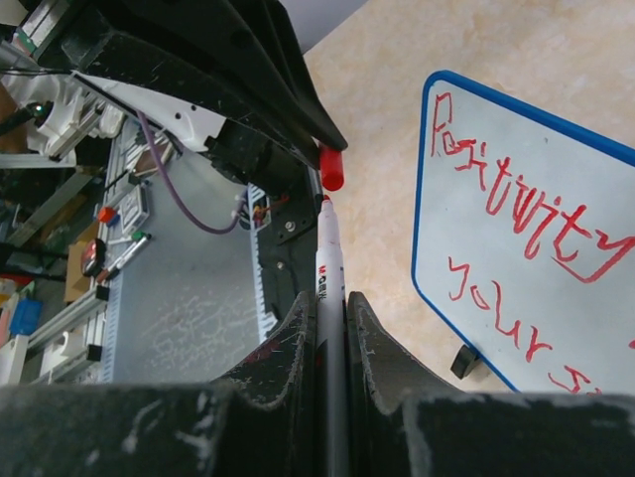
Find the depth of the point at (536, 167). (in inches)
Close to 8.9 in.
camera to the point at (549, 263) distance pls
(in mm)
Roughly 242 mm from the viewpoint.
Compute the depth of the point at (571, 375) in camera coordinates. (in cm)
Approximately 25.7 cm.
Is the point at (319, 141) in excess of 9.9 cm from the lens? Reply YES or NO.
YES
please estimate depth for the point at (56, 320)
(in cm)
Its depth is about 90.3 cm.
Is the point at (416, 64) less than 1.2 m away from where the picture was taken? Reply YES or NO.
YES
